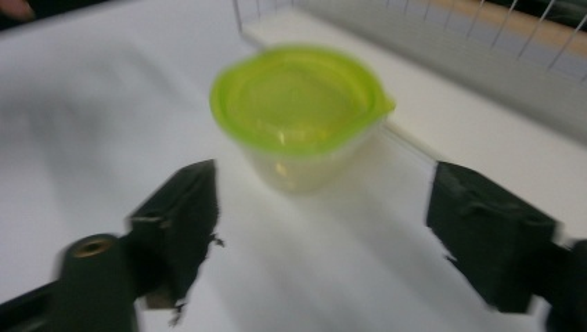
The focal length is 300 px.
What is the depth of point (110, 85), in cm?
30.5
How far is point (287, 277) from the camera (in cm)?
17.5
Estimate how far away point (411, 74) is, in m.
0.270
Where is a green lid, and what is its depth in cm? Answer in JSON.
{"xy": [298, 97], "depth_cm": 20.2}
